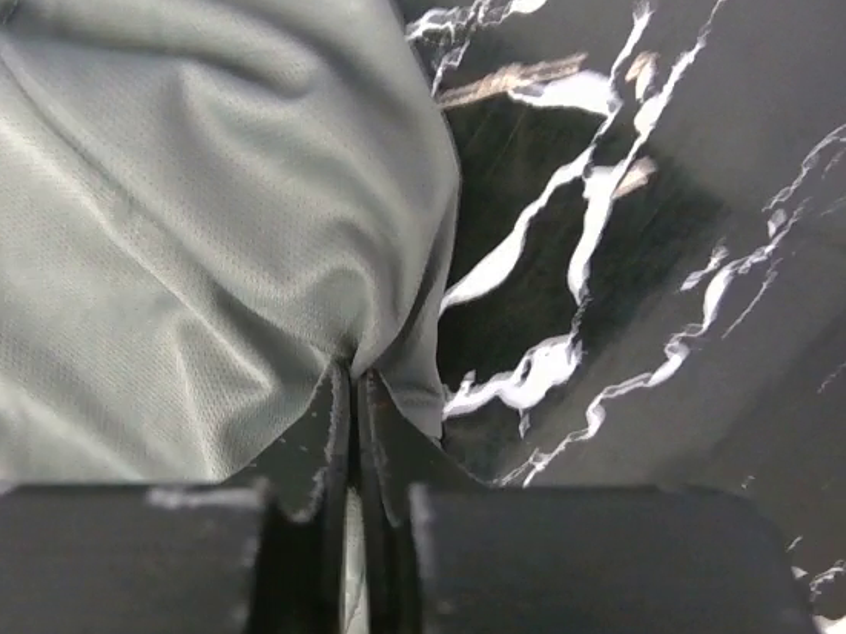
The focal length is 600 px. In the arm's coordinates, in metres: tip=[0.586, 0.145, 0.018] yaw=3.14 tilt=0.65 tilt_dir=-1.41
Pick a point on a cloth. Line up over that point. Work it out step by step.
Cloth: at (161, 168)
Going straight down, the gripper lands at: (353, 379)
Gap right in the picture ≈ -0.041 m
Gap up in the picture ≈ 0.052 m
Picture right, in the arm's axes = (cos(yaw), sin(yaw)) = (cos(3.14), sin(3.14)) = (-1.000, 0.002)
Picture up, in the arm's axes = (-sin(yaw), cos(yaw)) = (-0.002, -1.000)
Move = gap right · picture right + gap up · picture up = -0.041 · (-1.000, 0.002) + 0.052 · (-0.002, -1.000) = (0.041, -0.052) m
Target = tip + move = (0.586, 0.145) + (0.041, -0.052) = (0.627, 0.093) m
Distance to move = √(0.041² + (-0.052)²) = 0.066 m
Already lined up (within 0.02 m)? 0.066 ≥ 0.02, so no
